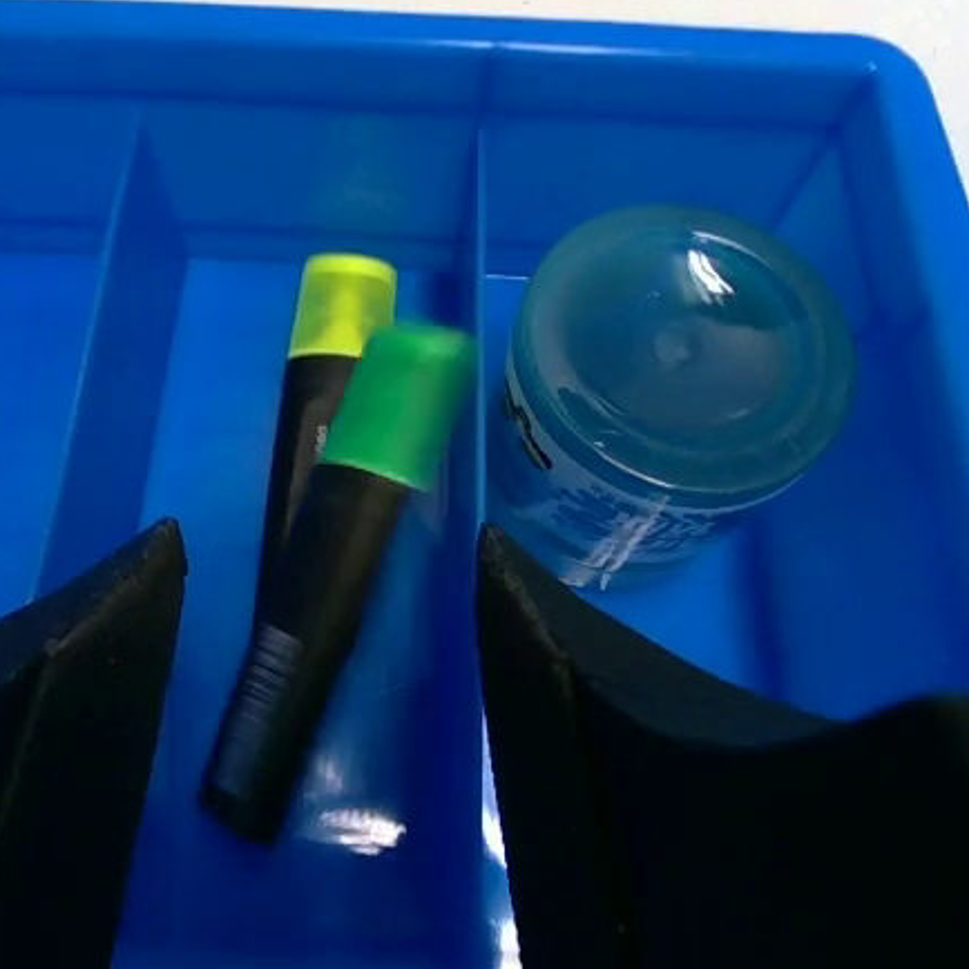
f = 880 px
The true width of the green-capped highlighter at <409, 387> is 0.021 m.
